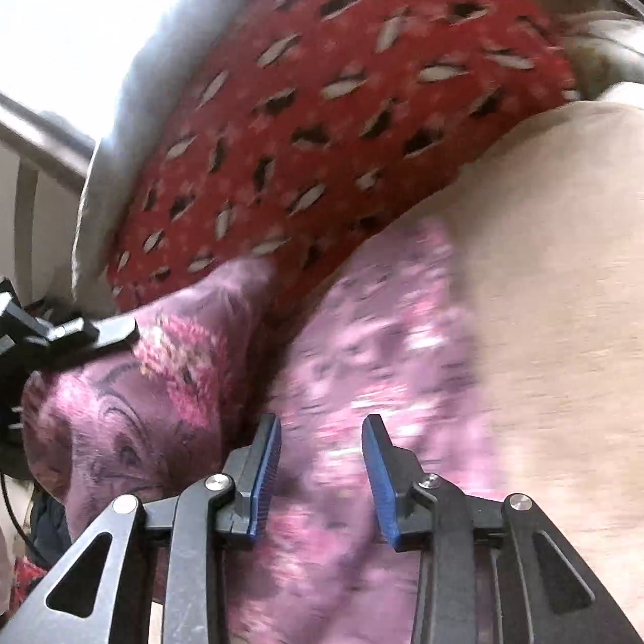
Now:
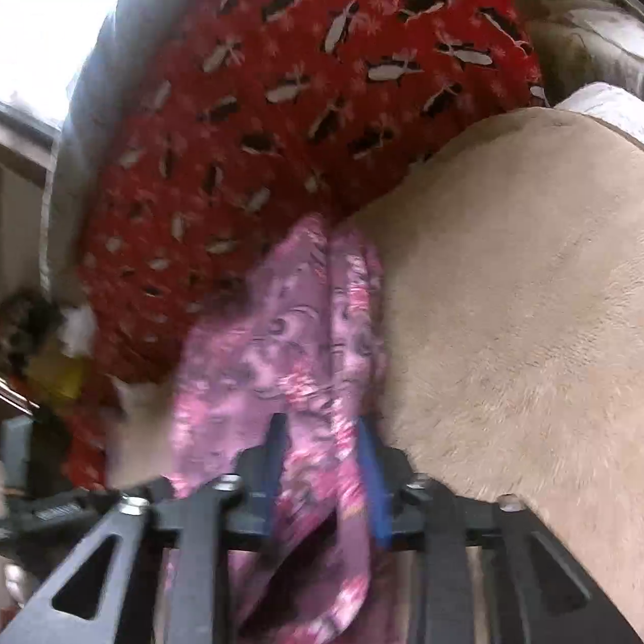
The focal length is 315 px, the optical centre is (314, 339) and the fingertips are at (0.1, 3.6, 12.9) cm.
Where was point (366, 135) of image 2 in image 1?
[419, 133]
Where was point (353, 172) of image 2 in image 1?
[407, 171]
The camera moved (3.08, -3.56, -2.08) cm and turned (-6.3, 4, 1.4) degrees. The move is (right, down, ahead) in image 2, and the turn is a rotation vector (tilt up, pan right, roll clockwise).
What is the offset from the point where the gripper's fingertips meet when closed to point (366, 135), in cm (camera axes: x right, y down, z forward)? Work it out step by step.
Match in image 1: (419, 133)
Lens distortion: too large to triangulate
Depth by eye ≈ 24.8 cm
Right of the camera ≈ 4.9 cm
Down from the camera ≈ -19.3 cm
Offset = (right, down, depth) - fingertips = (4.9, -19.3, 24.8) - (0.1, 3.6, 12.9) = (4.8, -22.9, 11.9) cm
Would the fingertips close on that exact spot? no
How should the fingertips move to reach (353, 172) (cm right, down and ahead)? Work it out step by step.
Match in image 1: (407, 171)
Lens distortion: too large to triangulate
Depth by eye ≈ 28.2 cm
Right of the camera ≈ 3.9 cm
Down from the camera ≈ -16.8 cm
Offset = (right, down, depth) - fingertips = (3.9, -16.8, 28.2) - (0.1, 3.6, 12.9) = (3.8, -20.4, 15.3) cm
Would the fingertips close on that exact spot? no
